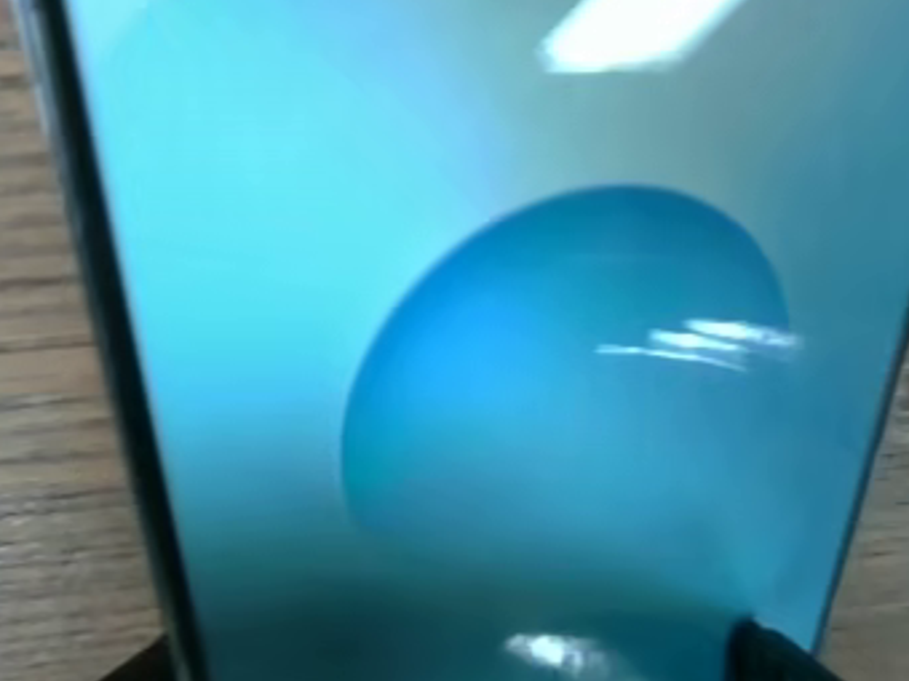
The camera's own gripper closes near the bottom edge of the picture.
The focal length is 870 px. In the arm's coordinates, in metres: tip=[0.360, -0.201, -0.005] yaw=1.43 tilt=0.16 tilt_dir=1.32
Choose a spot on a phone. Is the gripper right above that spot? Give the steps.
Phone: at (509, 134)
Where the gripper would land: (482, 668)
Gap right in the picture ≈ 0.002 m
Gap up in the picture ≈ 0.059 m
Picture right, in the arm's axes = (cos(yaw), sin(yaw)) = (cos(1.43), sin(1.43)) = (0.140, 0.990)
Picture up, in the arm's axes = (-sin(yaw), cos(yaw)) = (-0.990, 0.140)
Move = gap right × picture right + gap up × picture up = 0.002 × (0.140, 0.990) + 0.059 × (-0.990, 0.140) = (-0.058, 0.010) m
Target = tip + move = (0.360, -0.201) + (-0.058, 0.010) = (0.302, -0.191) m
Length of the move = √((-0.058)² + 0.010²) = 0.059 m
Lined up (within 0.02 m)? 0.059 ≥ 0.02, so no
